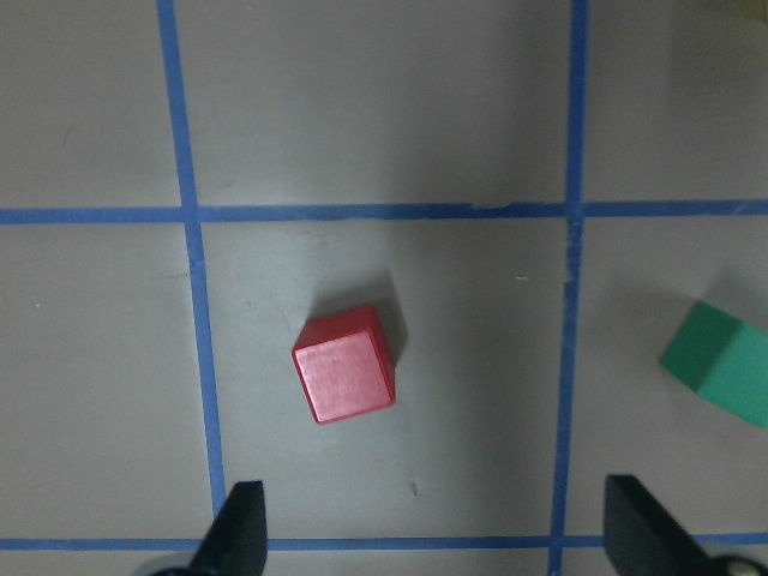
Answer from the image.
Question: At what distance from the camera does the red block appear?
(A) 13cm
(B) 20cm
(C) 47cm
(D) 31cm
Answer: D

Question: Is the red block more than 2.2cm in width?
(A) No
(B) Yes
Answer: B

